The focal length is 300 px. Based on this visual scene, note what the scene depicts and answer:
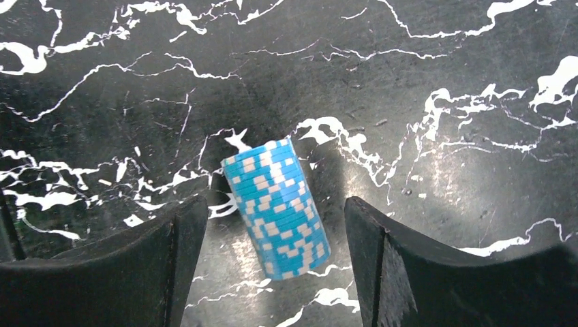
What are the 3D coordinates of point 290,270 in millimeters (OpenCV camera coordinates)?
(0, 52, 147)

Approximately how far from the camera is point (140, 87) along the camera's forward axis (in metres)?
0.180

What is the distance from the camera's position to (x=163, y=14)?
0.176 m

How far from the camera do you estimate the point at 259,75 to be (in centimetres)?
17.8

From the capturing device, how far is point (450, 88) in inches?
6.97

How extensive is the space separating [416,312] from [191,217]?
9.3 centimetres

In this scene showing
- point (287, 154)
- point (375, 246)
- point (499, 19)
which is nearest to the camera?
point (375, 246)

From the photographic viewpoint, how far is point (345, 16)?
175 mm

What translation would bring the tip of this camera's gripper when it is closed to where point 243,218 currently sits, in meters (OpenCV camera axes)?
(-0.016, 0.009, 0.004)

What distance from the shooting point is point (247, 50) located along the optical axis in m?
0.177

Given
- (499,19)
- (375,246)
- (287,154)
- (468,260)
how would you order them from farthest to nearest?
(499,19) > (287,154) > (375,246) > (468,260)

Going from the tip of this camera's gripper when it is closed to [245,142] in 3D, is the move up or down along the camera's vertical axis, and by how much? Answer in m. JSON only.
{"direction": "up", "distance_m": 0.032}

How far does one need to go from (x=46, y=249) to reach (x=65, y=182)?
46 mm

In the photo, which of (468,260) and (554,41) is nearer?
(468,260)

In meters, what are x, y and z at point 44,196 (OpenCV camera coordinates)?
(-0.156, 0.019, 0.186)

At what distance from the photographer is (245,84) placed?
0.179 meters

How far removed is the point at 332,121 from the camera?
0.590ft

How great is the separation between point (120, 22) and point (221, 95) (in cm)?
7.5

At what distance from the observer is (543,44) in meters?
0.174

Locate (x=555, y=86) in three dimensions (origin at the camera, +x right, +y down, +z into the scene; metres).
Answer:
(0.160, -0.048, 0.176)

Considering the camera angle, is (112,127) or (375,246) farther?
(112,127)

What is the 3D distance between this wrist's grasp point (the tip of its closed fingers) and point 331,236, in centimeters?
5.6

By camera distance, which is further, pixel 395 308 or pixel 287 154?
pixel 287 154

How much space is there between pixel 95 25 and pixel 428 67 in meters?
0.203

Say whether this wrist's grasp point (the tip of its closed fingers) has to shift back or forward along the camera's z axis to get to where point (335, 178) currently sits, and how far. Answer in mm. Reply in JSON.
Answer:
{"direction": "forward", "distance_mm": 33}

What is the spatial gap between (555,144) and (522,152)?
0.020 meters

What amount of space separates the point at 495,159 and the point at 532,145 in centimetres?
2.4
